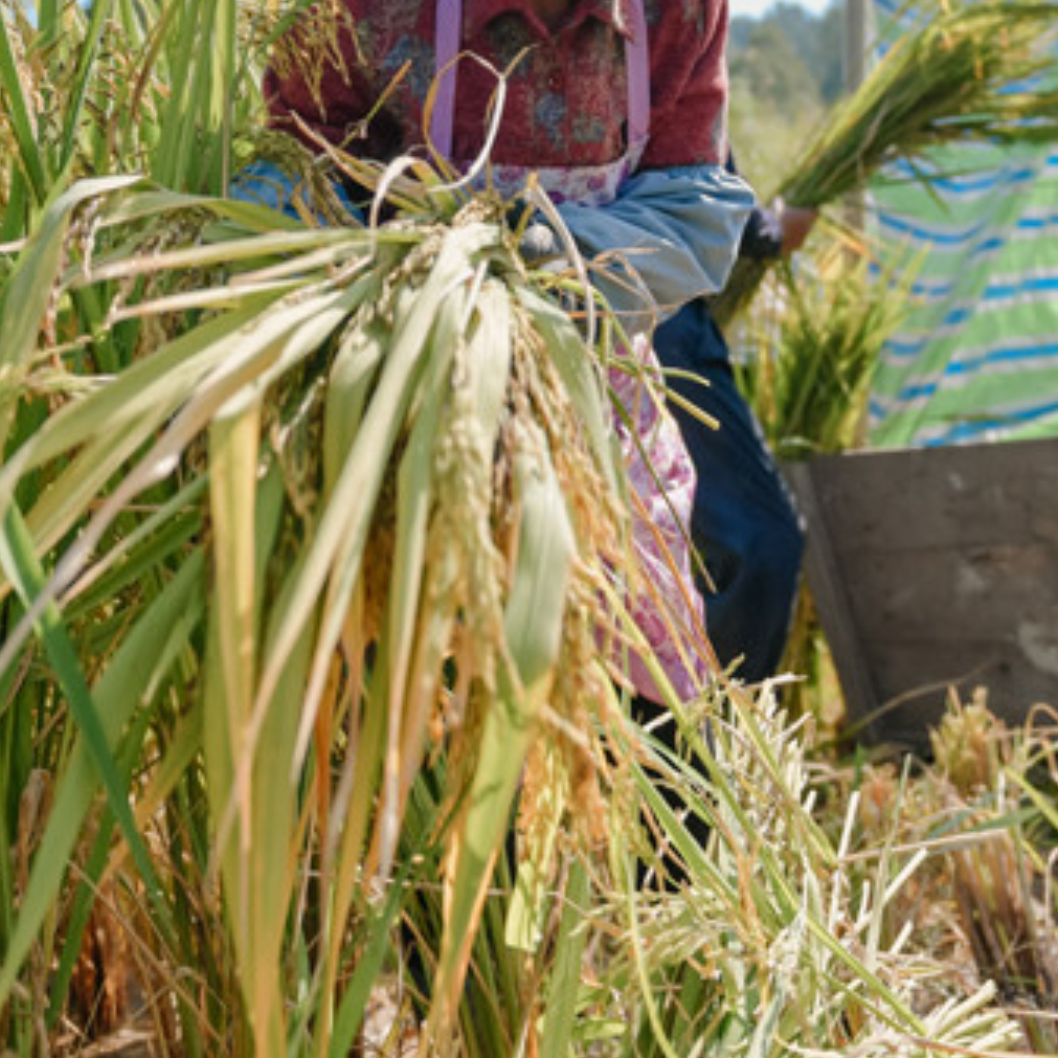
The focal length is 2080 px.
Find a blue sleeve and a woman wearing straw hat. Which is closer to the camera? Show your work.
Blue sleeve: at (663, 237), depth ≈ 183.1 cm
Woman wearing straw hat: at (569, 32), depth ≈ 201.8 cm
Compare the depths: 183.1 < 201.8
Closer to the camera: blue sleeve
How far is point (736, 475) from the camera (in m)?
2.32
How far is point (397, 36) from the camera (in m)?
1.99
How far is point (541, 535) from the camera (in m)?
1.11
